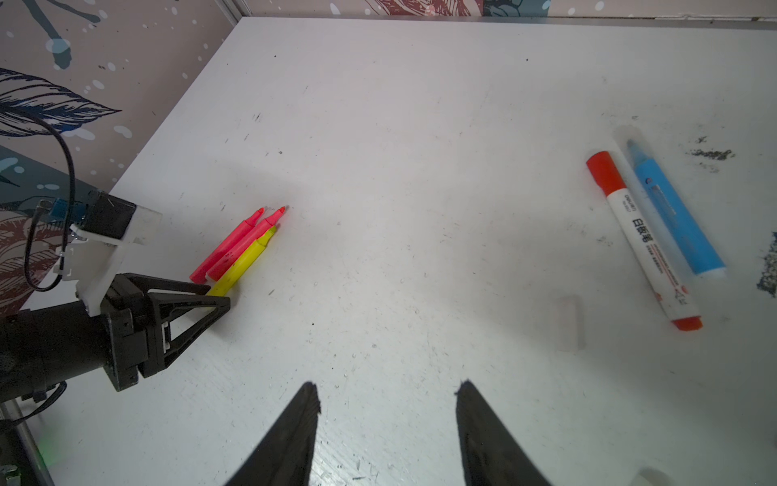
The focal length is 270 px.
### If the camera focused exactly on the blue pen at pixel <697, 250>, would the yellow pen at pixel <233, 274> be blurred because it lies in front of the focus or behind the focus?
behind the focus

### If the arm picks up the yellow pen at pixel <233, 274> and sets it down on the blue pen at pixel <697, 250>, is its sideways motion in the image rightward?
yes

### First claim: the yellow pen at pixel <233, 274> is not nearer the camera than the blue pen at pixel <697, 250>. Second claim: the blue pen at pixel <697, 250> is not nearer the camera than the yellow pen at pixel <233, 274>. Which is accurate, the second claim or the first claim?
the first claim

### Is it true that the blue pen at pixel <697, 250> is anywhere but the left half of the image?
yes

